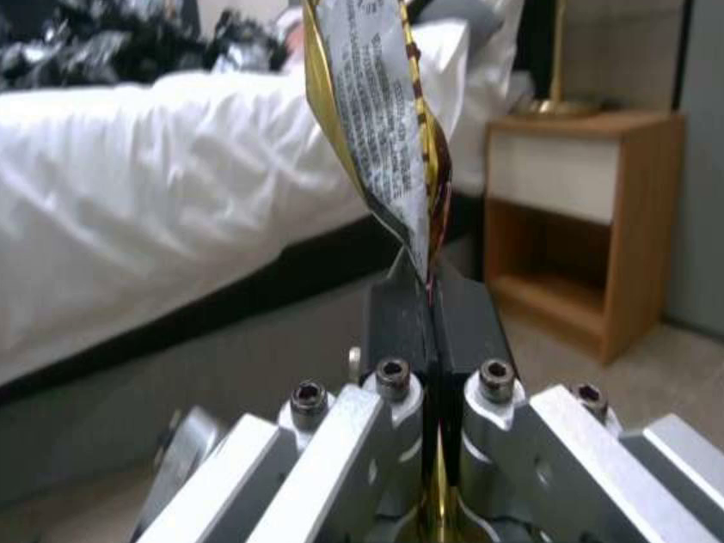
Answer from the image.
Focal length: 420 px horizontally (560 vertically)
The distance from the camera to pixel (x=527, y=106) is 110.1 centimeters.
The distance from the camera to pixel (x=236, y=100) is 74.3 centimeters.
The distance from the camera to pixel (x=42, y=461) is 74.4 centimeters.
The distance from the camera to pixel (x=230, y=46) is 102.7 centimeters.
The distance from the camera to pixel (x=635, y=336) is 103.9 centimeters.
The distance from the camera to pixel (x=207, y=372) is 81.0 centimeters.
